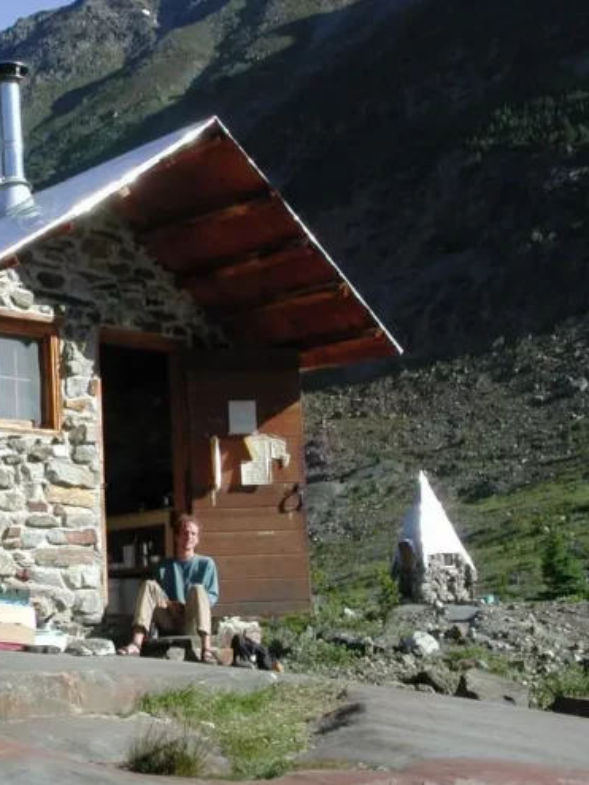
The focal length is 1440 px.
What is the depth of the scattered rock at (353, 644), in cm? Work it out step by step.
Edges: (327, 640), (374, 646)
Physical size ~ 36.5 cm
Apparent size = sqrt((374 - 327)**2 + (646 - 640)**2) = 47 px
Distance = focal length * physical size / apparent size = 1440 * 36.5 / 47 = 1118.3 cm
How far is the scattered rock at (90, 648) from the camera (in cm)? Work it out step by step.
Edges: (65, 649), (116, 649)
Physical size ~ 35.1 cm
Apparent size = 116 - 65 = 51 px
Distance = focal length * physical size / apparent size = 1440 * 35.1 / 51 = 991.1 cm
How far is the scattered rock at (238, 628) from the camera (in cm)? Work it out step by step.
Edges: (214, 634), (261, 628)
Physical size ~ 37.7 cm
Apparent size = sqrt((261 - 214)**2 + (634 - 628)**2) = 47 px
Distance = focal length * physical size / apparent size = 1440 * 37.7 / 47 = 1155.1 cm
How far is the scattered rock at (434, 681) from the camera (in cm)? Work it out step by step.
Edges: (412, 675), (456, 691)
Physical size ~ 31.8 cm
Apparent size = sqrt((456 - 412)**2 + (691 - 675)**2) = 47 px
Distance = focal length * physical size / apparent size = 1440 * 31.8 / 47 = 974.3 cm
